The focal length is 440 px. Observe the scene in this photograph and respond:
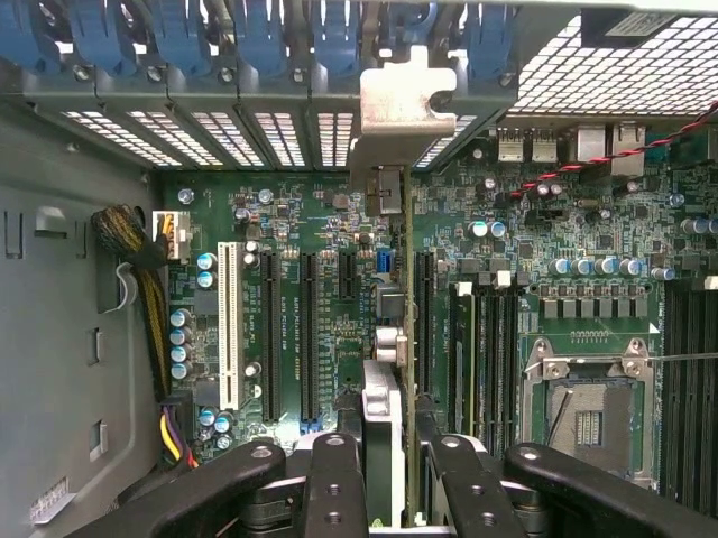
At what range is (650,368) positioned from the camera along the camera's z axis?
0.25 meters

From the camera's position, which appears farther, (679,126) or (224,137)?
(679,126)

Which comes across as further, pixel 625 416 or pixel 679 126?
pixel 625 416

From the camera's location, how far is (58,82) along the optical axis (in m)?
0.12

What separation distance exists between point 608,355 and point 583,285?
4.3 centimetres

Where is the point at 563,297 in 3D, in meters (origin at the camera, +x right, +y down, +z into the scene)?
(0.116, 0.013, 0.249)

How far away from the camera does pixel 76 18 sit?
11.1 centimetres

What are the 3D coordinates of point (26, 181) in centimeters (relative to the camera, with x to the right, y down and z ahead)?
(-10.5, -3.0, 13.8)

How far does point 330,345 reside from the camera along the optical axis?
0.794ft

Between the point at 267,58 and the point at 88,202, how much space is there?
0.10 metres

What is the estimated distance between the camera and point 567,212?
24.5cm

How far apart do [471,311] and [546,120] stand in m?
0.10

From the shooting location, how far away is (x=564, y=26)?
0.13 metres

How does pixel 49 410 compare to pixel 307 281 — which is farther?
pixel 307 281

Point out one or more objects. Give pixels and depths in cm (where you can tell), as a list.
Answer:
- blue plastic latches (259, 34): 11.5 cm
- gpu (396, 335)
- motherboard (327, 223): 24.0 cm

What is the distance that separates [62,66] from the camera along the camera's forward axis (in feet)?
0.40

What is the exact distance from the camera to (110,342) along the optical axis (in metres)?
0.19

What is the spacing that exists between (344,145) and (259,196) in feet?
0.23
